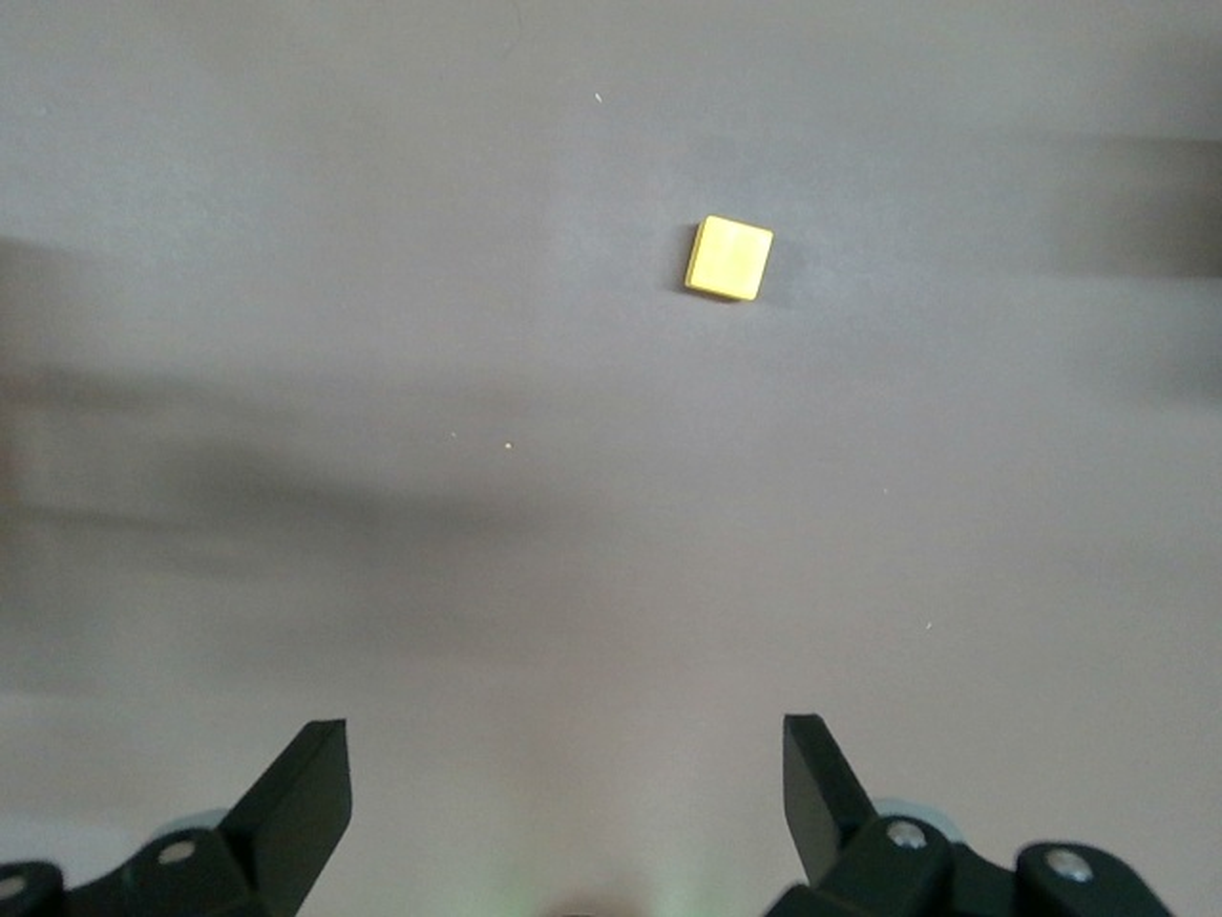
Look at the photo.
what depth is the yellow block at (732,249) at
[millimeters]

Roughly 526 mm

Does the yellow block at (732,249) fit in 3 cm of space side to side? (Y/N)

N

